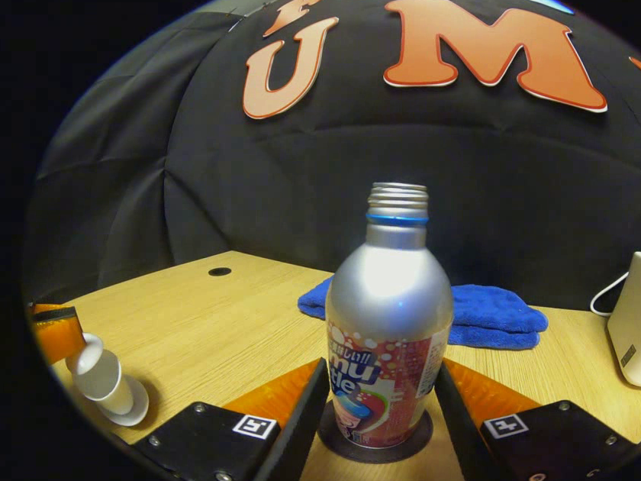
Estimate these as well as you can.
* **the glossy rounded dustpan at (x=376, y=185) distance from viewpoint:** not found
* **folded blue towel (x, y):** (x=492, y=314)
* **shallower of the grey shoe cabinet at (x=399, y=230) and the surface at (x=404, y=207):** not in the image
* **the desk at (x=210, y=329) camera distance:** 280 millimeters
* **3D distance between the surface at (x=442, y=111) and the surface at (x=576, y=281):** 384 millimeters
